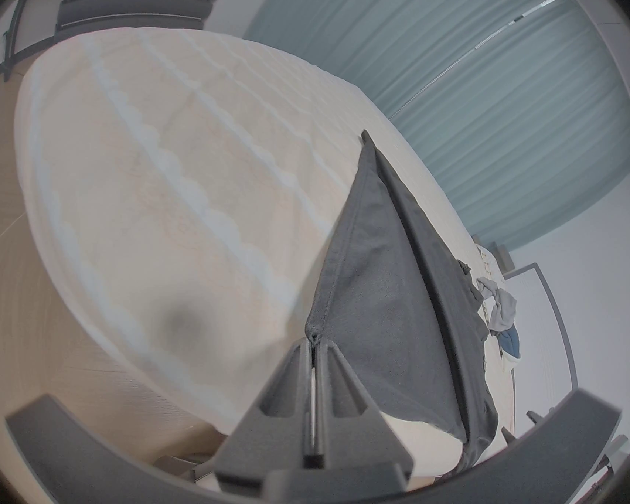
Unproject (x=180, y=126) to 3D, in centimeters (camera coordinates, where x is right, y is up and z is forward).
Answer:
(-10.0, 9.2, 10.6)

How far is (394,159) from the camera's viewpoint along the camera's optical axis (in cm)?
47.7

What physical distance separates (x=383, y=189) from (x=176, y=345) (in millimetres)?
301

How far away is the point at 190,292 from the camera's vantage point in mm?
84

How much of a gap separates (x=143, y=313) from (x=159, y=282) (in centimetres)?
1.7

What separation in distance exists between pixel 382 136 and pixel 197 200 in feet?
2.033

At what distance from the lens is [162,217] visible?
85 mm

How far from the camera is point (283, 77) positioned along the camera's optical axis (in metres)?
0.266

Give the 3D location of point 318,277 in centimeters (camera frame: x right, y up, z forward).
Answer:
(0.2, -1.8, 13.7)

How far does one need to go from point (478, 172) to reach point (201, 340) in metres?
1.862

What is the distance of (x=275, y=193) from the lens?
0.143 meters

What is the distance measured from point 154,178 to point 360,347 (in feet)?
0.566

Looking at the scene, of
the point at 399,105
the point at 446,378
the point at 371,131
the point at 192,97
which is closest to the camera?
the point at 192,97

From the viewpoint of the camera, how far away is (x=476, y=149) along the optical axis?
42.34 inches

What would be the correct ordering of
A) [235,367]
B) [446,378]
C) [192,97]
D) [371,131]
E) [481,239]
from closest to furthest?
[235,367] < [192,97] < [446,378] < [371,131] < [481,239]

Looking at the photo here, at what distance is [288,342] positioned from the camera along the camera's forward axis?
0.105m

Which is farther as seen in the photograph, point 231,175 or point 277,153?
point 277,153

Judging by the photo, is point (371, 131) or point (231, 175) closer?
point (231, 175)

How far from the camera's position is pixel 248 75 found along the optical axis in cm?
19.5

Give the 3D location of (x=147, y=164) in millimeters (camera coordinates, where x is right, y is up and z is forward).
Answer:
(-101, 52, 85)

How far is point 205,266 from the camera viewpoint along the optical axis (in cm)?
9.2

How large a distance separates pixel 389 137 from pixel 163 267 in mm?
756
